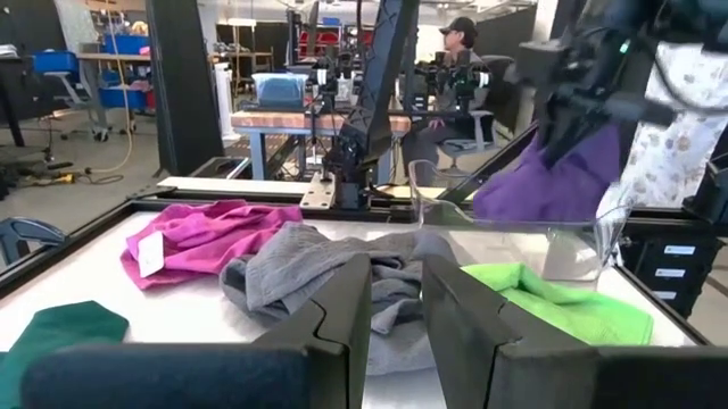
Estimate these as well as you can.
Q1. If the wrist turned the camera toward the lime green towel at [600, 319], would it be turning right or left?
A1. Right

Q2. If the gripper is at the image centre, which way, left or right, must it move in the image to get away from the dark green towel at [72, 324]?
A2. Right

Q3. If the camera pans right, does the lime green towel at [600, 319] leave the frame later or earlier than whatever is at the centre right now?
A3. Later

